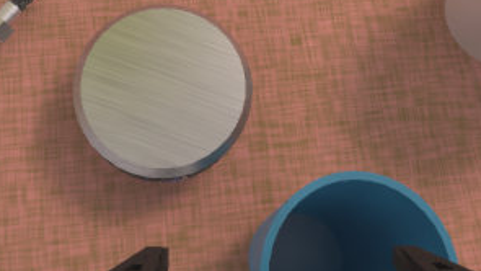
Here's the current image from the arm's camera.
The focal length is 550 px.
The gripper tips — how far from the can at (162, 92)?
roughly 123 millimeters
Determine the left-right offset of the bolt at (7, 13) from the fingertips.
125 millimeters to the left
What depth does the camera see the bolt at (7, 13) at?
roughly 284 millimeters
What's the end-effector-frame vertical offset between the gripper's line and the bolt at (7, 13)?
53 millimeters up
